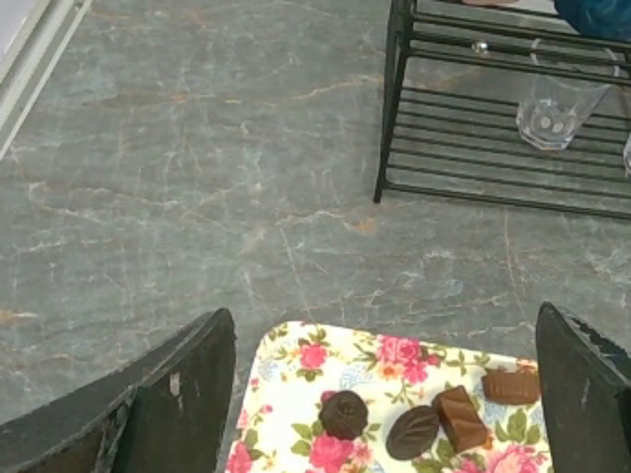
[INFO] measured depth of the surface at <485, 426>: 42.2 centimeters
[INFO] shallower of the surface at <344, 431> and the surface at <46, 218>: the surface at <344, 431>
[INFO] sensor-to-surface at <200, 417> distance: 12.3 centimeters
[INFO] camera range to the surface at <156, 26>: 61.2 centimeters
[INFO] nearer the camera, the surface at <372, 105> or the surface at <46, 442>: the surface at <46, 442>
